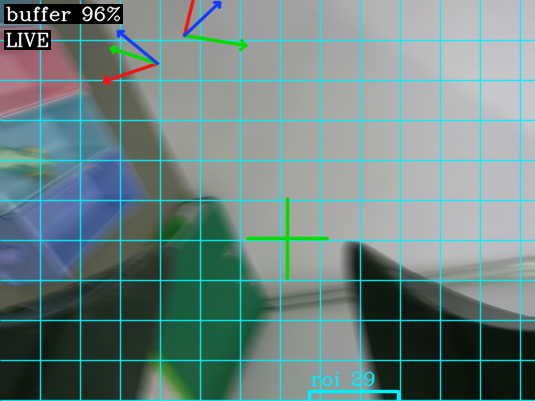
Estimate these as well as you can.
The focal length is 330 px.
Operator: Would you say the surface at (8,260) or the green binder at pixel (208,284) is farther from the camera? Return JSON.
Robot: {"value": "green binder at pixel (208,284)"}
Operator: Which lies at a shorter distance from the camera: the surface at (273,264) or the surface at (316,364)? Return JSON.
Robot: {"value": "surface at (316,364)"}
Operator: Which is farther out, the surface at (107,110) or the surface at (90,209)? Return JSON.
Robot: {"value": "surface at (107,110)"}
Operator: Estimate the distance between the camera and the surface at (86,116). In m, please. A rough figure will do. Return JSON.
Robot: {"value_m": 0.41}
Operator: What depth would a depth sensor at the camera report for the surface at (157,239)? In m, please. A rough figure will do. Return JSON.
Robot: {"value_m": 0.58}
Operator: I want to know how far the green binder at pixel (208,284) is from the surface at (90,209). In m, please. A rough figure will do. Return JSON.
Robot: {"value_m": 0.25}
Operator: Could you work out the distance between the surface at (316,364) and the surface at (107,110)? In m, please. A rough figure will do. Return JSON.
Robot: {"value_m": 0.60}
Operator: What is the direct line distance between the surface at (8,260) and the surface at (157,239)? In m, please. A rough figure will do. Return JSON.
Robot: {"value_m": 0.28}
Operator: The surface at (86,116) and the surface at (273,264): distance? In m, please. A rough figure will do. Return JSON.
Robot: {"value_m": 0.51}
